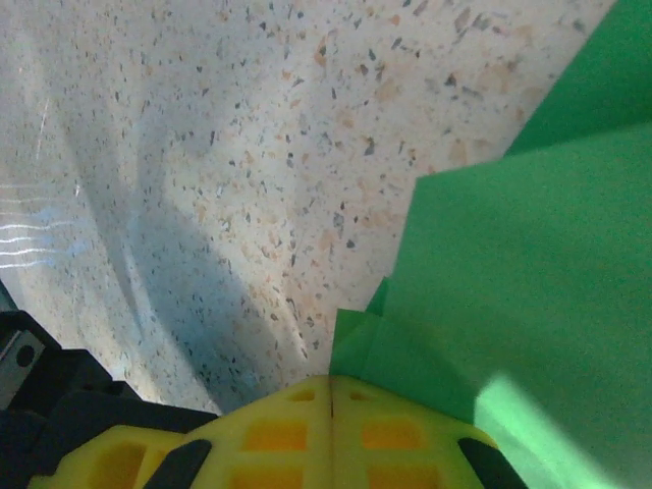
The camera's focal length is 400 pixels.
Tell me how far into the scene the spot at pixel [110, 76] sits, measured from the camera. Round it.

17 cm.

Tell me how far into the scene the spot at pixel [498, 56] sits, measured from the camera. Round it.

6 cm.

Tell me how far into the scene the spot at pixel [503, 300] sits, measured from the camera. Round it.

7 cm.

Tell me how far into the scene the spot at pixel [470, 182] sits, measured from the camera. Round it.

7 cm.

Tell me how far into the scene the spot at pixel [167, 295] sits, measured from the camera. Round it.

15 cm.

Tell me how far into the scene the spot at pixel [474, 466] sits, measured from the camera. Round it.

6 cm.

